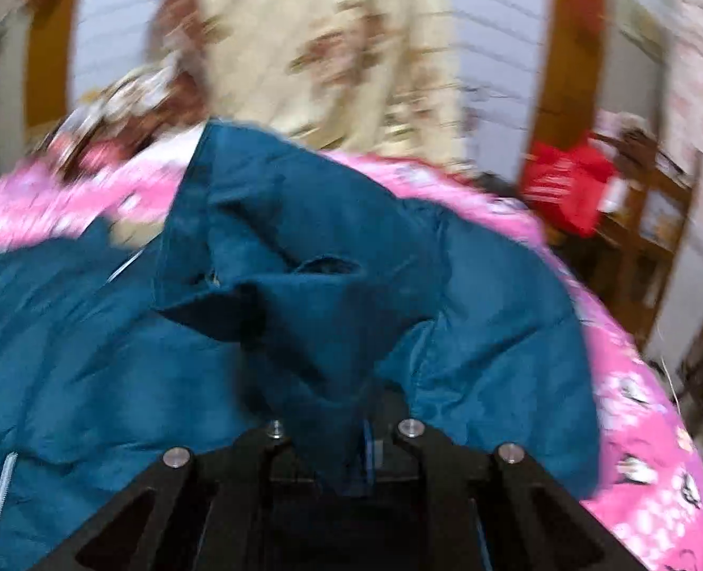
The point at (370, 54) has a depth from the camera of 740 mm.
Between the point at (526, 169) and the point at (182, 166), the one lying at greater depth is the point at (526, 169).
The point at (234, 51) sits 695 mm from the camera.
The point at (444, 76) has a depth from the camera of 701 mm.
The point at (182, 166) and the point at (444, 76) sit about 679 mm from each other.
